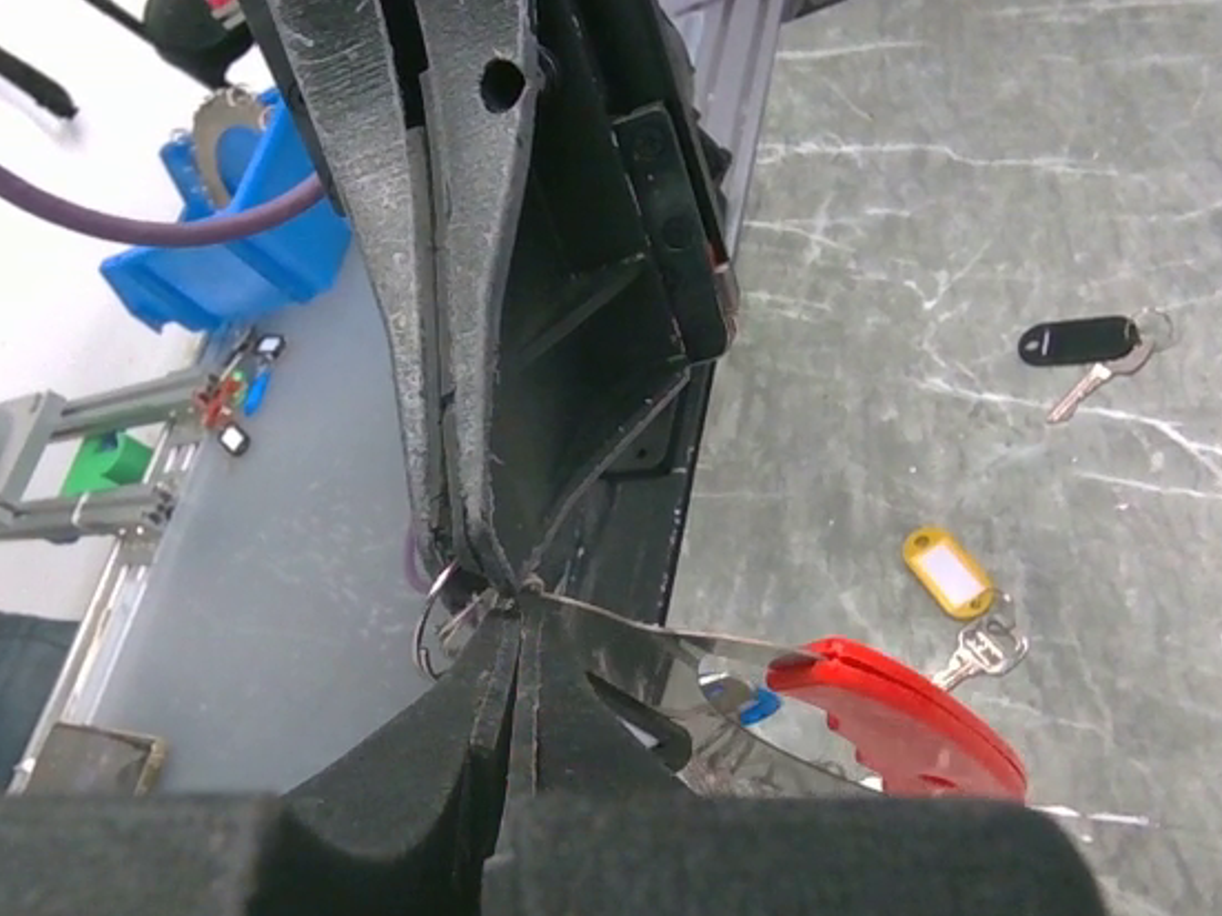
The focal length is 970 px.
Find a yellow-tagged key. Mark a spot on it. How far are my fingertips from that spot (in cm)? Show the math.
Where the fingertips would meet: at (525, 631), depth ≈ 14.9 cm
Yellow-tagged key: at (948, 571), depth ≈ 41.4 cm
Ahead = object depth - fingertip depth = 41.4 - 14.9 = 26.5 cm
Right of the fingertips ≈ 17.2 cm
Down from the fingertips ≈ 0.8 cm
Distance = √(ahead² + right² + down²) = √(26.5² + 17.2² + 0.8²) = 31.6 cm
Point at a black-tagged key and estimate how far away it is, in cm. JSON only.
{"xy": [1072, 342], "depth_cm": 43.0}
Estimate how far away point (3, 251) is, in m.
2.28
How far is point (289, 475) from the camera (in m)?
0.74
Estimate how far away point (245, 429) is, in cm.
81.7
